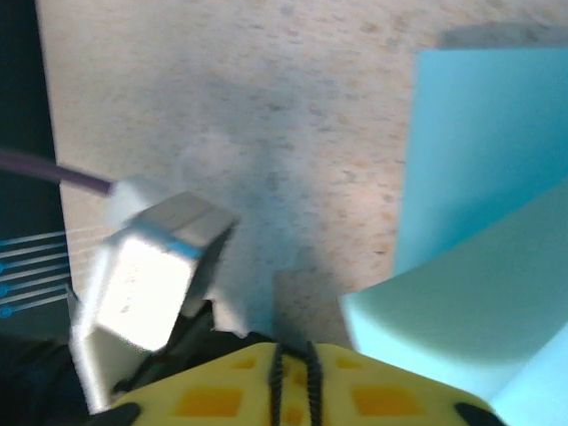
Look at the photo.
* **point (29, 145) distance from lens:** 53.6 cm.
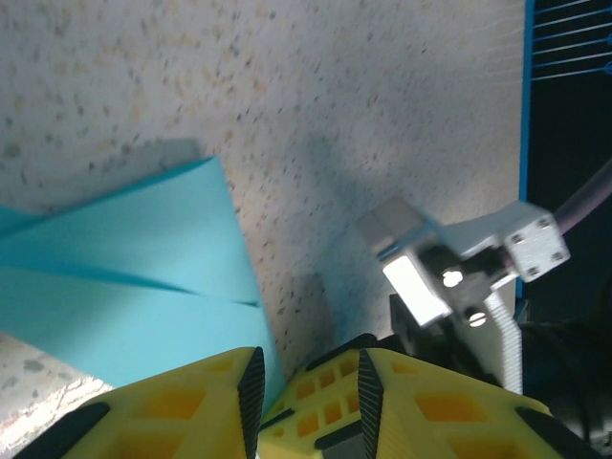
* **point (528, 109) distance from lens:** 56.1 cm.
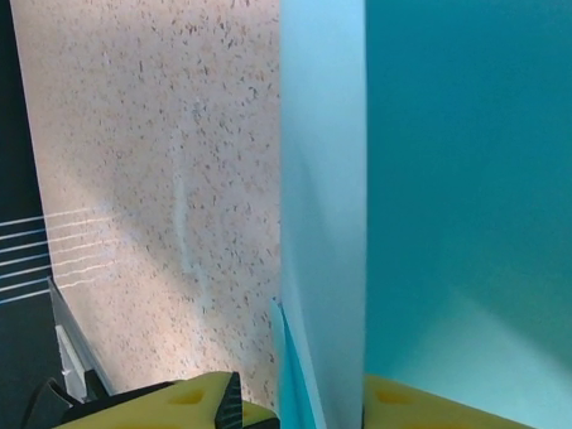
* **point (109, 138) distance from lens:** 31.7 cm.
